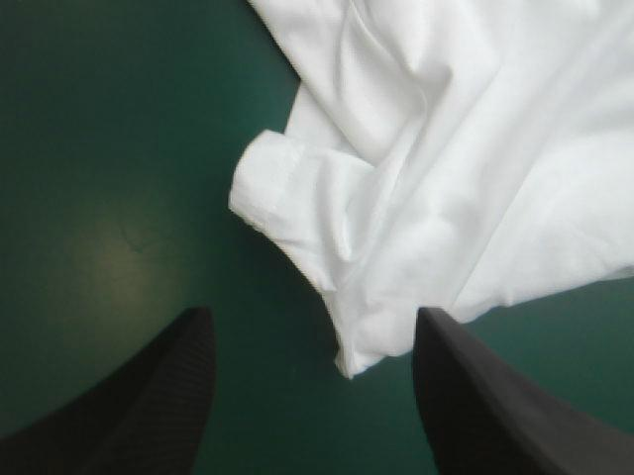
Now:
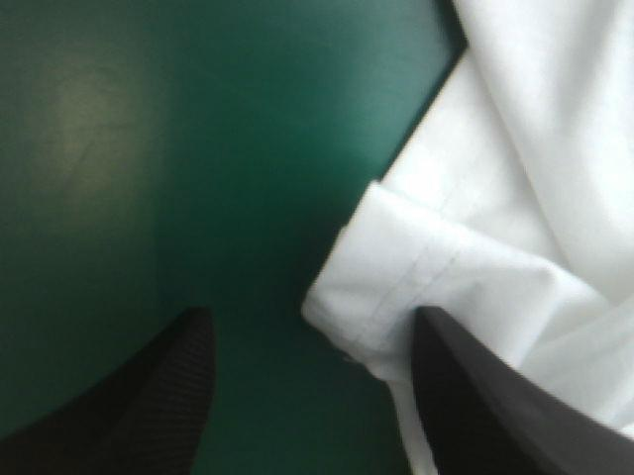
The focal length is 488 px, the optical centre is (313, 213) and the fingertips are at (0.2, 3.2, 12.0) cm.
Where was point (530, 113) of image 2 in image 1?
[323, 88]
